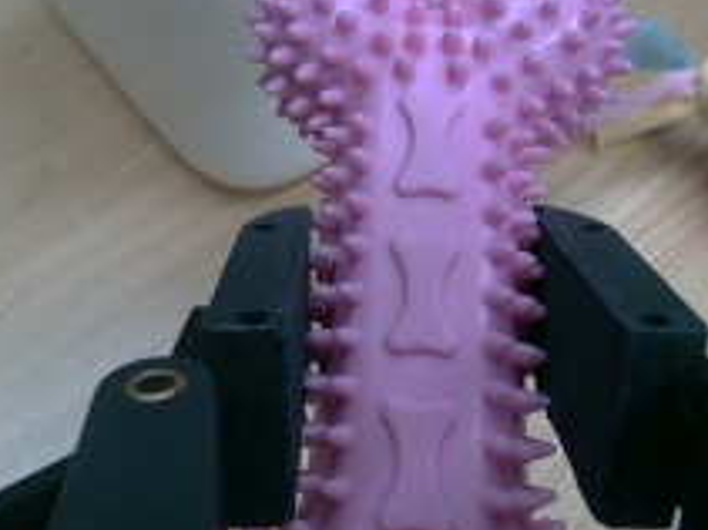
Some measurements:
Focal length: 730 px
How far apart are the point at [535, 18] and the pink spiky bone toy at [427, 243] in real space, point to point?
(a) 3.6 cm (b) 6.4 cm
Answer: a
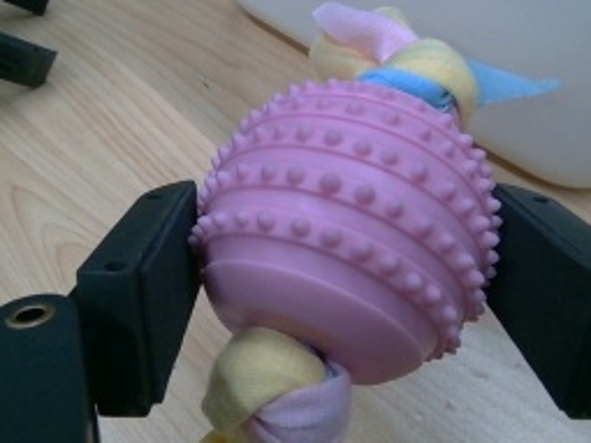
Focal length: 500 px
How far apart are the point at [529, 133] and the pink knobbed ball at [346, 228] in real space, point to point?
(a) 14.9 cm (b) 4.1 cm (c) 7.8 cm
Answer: a
